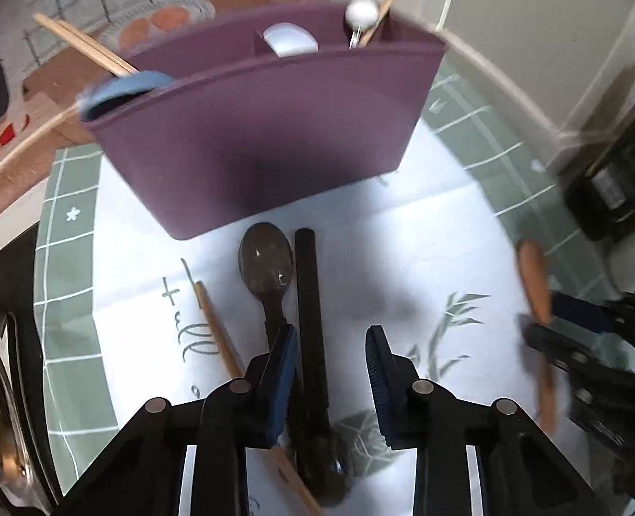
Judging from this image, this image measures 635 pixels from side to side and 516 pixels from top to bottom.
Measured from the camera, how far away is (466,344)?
0.498 feet

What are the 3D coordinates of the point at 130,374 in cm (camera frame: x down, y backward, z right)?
(7.0, -13.5, -11.4)

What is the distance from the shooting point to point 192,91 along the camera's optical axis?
88mm

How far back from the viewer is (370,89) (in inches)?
4.82

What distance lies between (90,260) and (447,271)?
0.826 feet

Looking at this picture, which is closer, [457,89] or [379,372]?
[379,372]

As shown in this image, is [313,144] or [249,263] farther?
[249,263]

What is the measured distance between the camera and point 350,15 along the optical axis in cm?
12.8

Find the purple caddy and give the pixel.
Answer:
(273, 138)

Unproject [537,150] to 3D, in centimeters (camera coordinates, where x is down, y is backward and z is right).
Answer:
(-9.9, -18.9, 20.0)

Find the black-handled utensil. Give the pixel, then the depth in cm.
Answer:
(312, 314), 15.5 cm

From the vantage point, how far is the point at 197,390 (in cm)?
13.7

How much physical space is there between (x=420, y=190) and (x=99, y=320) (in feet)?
0.798

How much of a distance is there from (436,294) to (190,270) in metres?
0.152

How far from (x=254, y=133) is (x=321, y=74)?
4.1 centimetres

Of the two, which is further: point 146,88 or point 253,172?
point 253,172

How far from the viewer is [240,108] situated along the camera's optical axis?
4.16 inches

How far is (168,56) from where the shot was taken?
120 millimetres

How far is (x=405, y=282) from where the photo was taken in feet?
0.546
